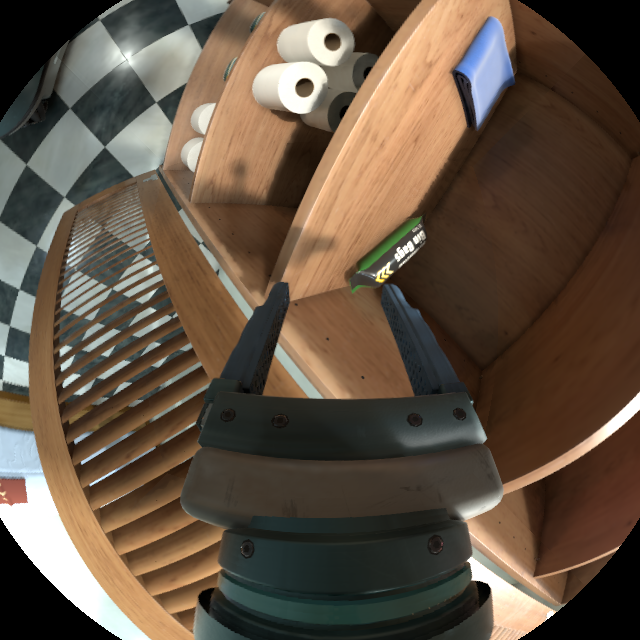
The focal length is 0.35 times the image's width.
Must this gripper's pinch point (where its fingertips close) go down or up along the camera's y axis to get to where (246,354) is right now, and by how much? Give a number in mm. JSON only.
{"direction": "down", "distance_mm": 35}

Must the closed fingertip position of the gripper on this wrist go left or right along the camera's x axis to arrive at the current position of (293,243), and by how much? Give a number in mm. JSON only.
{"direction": "left", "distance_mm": 39}

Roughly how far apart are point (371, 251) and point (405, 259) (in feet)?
0.186

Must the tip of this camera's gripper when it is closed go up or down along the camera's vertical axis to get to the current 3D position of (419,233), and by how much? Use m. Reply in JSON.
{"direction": "up", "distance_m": 0.119}

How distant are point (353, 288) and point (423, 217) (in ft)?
0.589

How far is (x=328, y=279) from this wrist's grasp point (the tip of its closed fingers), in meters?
0.166

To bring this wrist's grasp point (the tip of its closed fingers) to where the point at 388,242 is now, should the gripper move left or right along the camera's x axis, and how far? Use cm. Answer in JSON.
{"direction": "right", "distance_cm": 9.4}

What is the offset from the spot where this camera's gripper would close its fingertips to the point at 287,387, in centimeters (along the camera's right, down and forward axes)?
(-4.3, 8.6, 4.5)

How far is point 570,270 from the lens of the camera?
0.238m

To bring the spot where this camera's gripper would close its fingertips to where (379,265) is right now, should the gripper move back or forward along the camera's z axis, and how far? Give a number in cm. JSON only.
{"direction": "forward", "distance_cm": 15.3}

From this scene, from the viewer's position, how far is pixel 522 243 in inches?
11.88

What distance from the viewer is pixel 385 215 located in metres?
0.296

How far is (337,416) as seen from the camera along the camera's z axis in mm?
57

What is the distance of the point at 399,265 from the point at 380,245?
4.3 centimetres

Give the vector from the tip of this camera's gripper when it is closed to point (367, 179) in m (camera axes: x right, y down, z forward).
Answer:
(0.040, -0.132, 0.043)

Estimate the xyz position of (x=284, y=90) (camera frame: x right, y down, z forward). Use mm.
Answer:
(-60, -386, 238)

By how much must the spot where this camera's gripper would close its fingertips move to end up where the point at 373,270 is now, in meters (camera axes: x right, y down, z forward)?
(0.066, -0.052, 0.152)

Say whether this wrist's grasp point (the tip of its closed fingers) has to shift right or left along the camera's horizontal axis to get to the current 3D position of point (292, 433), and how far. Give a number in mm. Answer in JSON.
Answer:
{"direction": "left", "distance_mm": 19}

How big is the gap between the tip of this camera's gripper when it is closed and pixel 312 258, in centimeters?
10.8

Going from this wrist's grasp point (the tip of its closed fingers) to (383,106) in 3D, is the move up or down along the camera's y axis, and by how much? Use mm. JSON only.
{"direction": "up", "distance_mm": 173}
